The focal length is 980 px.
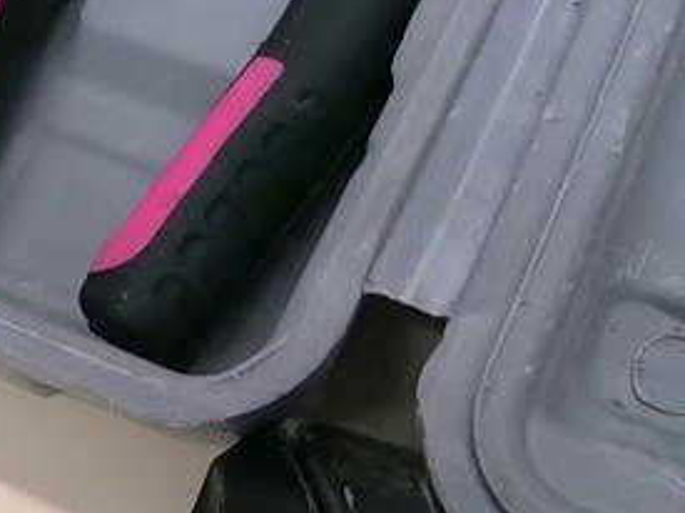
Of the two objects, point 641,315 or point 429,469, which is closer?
point 429,469

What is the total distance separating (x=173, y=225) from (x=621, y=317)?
45 mm

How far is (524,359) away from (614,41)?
3.3cm

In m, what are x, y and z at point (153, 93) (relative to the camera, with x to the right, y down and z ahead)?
(-0.022, -0.019, 0.113)

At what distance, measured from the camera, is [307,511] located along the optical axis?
3.13 inches

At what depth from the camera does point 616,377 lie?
3.89 inches

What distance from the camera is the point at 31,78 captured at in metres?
0.114

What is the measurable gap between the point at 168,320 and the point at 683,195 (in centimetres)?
5.4

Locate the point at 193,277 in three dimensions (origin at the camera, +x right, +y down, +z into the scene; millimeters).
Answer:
(-14, 2, 94)

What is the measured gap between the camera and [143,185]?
10.9cm

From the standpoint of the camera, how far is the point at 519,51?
0.098 metres

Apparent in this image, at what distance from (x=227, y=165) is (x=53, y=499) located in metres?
0.040

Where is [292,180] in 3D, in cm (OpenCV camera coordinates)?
(-0.5, -0.7, 10.0)

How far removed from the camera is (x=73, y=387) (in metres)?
0.088

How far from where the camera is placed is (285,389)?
83 mm

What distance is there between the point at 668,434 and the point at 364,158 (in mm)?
39

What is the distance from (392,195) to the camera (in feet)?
0.299

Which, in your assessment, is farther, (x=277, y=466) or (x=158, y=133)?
(x=158, y=133)

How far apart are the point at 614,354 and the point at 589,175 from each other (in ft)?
0.065

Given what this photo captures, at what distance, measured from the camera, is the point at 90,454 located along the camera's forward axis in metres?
0.102

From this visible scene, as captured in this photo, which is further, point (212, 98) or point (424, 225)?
point (212, 98)
